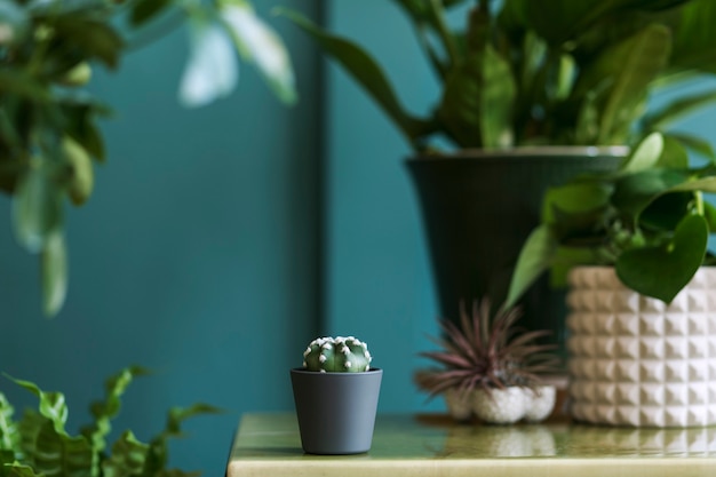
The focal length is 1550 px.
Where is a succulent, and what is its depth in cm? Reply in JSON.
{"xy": [486, 354], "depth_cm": 126.7}
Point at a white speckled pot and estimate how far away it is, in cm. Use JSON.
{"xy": [514, 404], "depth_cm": 125.7}
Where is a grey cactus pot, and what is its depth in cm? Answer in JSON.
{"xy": [336, 410], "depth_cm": 109.7}
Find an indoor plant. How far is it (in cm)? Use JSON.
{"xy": [635, 286], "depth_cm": 120.0}
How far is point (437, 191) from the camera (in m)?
1.370
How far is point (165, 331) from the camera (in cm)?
153.7
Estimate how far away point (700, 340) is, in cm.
124.4
